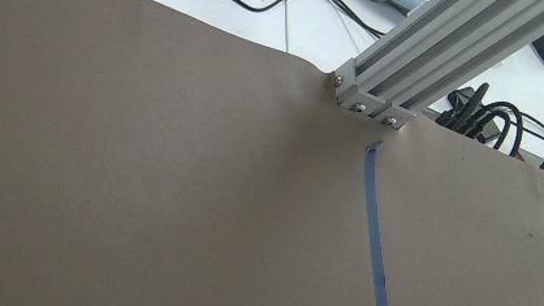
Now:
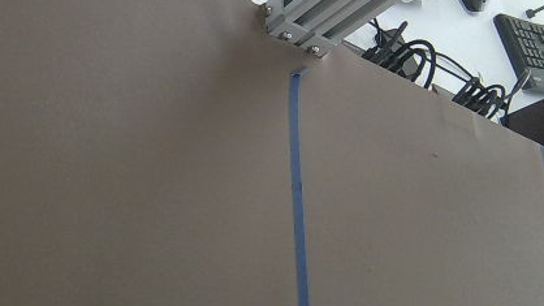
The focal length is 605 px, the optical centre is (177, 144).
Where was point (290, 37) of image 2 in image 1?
[364, 108]
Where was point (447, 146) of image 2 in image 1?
[543, 223]
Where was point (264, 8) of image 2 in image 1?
[334, 77]
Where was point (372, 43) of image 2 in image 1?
[448, 106]
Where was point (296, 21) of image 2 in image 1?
[370, 91]
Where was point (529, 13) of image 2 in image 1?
out of view
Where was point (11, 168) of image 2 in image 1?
[58, 275]
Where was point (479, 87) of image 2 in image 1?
out of view
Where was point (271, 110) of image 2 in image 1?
[346, 191]
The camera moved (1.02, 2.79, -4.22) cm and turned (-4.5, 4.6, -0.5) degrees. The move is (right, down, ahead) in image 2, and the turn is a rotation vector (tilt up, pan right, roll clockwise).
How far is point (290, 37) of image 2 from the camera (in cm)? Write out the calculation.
Match in image 1: (364, 108)
Lens distortion: small
Corrected for the turn = (364, 108) rotated by (4.5, -4.6, 0.5) degrees = (314, 63)
Parallax in y = 63 - 37 = 26 px
Pixels from centre = 63 - 144 = -81 px
Depth = (focal length * move down - pixels from centre * move ahead) / parallax = (605 * 2.79 - (-81) * (-4.22)) / 26 = (1687.95 - 341.82) / 26 = 1346.13 / 26 = 51.8 cm
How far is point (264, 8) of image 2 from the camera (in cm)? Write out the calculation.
Match in image 1: (334, 77)
Lens distortion: small
Corrected for the turn = (334, 77) rotated by (4.5, -4.6, 0.5) degrees = (285, 31)
Parallax in y = 31 - 8 = 23 px
Pixels from centre = 31 - 144 = -113 px
Depth = (focal length * move down - pixels from centre * move ahead) / parallax = (605 * 2.79 - (-113) * (-4.22)) / 23 = (1687.95 - 476.86) / 23 = 1211.09 / 23 = 52.7 cm
